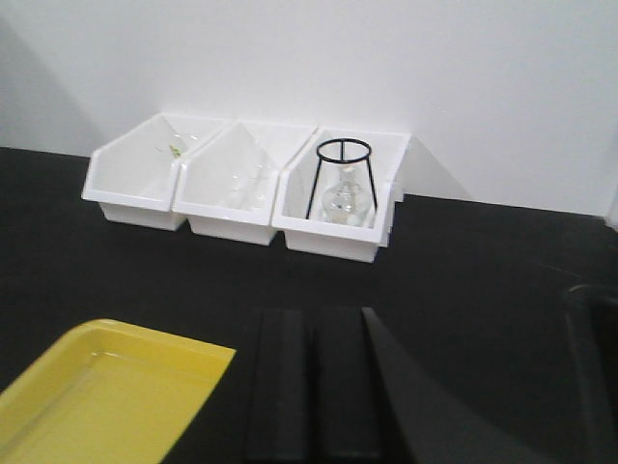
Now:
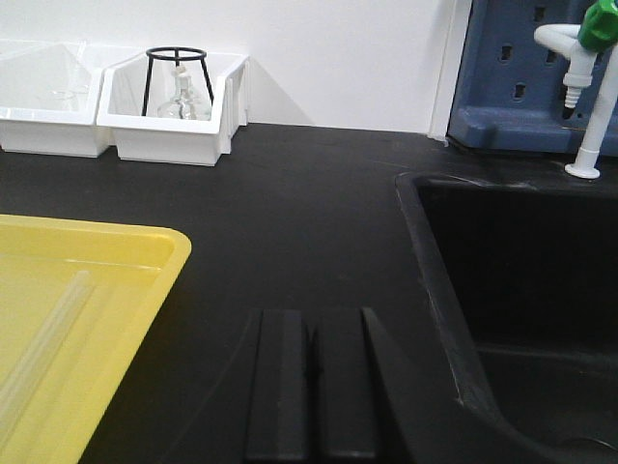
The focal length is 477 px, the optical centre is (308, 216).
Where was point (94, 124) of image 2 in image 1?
[269, 225]
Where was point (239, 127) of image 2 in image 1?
[396, 204]
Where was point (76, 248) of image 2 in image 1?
hidden
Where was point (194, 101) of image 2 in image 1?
[356, 193]
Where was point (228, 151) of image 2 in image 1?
[386, 244]
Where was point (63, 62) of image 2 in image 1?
[241, 139]
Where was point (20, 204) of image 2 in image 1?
[212, 307]
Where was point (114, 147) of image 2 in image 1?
[282, 234]
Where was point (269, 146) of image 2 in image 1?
[426, 233]
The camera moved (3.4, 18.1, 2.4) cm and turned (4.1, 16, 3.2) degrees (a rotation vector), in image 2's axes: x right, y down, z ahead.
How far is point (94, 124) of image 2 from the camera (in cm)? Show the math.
Match in image 1: (269, 225)
Lens distortion: small
Without the rotation = (269, 225) rotated by (-4.1, -16, -3.2) degrees = (129, 267)
Shift in y = 267 - 124 = 143 px
Pixels from centre = 267 - 216 = 51 px
Depth = (focal length × move down - pixels from centre × move ahead) / shift = (477 × 18.1 - 51 × 2.4) / 143 = (8633.7 - 122.4) / 143 = 8511.3 / 143 = 59.5 cm
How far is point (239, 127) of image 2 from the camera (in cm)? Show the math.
Match in image 1: (396, 204)
Lens distortion: small
Without the rotation = (396, 204) rotated by (-4.1, -16, -3.2) degrees = (262, 237)
Shift in y = 237 - 127 = 110 px
Pixels from centre = 237 - 216 = 21 px
Depth = (focal length × move down - pixels from centre × move ahead) / shift = (477 × 18.1 - 21 × 2.4) / 110 = (8633.7 - 50.4) / 110 = 8583.3 / 110 = 78.0 cm
